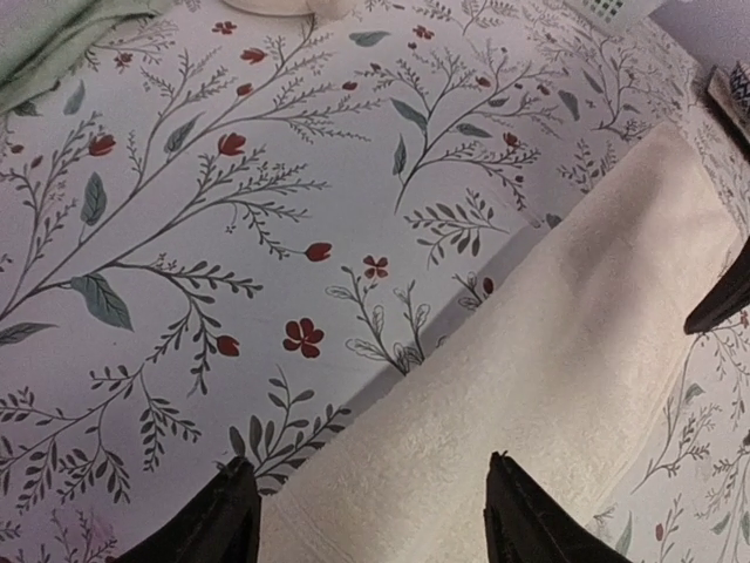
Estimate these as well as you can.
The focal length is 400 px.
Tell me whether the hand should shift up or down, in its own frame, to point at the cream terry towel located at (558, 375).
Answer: down
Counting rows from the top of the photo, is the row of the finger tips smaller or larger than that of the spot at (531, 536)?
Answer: smaller
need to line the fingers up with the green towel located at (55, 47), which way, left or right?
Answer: left
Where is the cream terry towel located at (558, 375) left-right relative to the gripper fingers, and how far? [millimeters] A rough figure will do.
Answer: right by 87mm
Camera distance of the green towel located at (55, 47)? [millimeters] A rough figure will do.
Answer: 176mm
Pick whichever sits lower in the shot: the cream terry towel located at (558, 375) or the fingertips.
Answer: the fingertips
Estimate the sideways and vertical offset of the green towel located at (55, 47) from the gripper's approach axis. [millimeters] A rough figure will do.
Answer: left by 209mm, up by 147mm
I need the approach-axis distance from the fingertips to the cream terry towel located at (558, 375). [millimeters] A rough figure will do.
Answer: 72mm
